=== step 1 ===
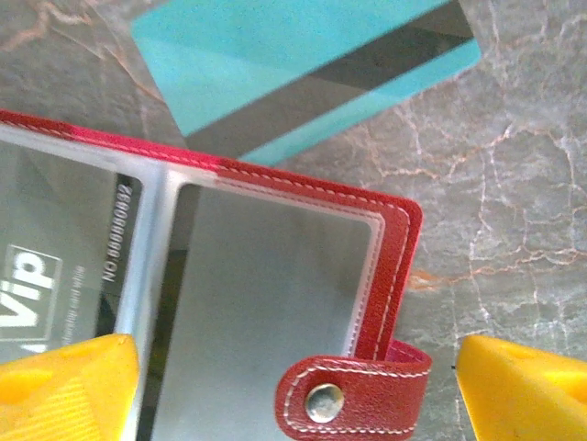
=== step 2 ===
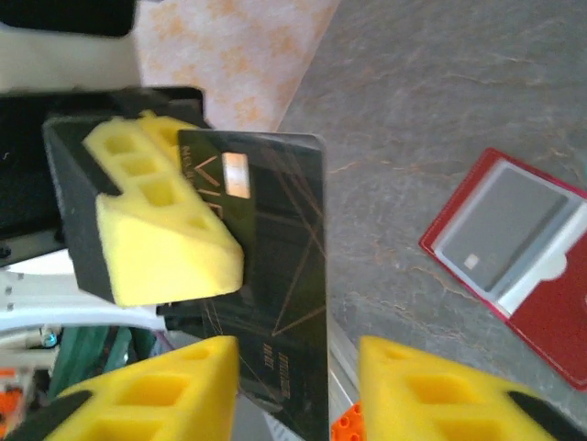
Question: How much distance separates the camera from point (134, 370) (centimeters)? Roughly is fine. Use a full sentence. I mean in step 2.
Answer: The z-distance from the camera to point (134, 370) is 7 centimeters.

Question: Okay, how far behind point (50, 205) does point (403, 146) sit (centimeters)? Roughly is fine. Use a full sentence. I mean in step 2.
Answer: From the viewpoint, point (403, 146) is farther than point (50, 205) by approximately 26 centimeters.

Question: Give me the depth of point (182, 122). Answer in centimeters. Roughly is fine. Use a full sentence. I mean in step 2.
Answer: The distance between the camera and point (182, 122) comes out to 13 centimeters.

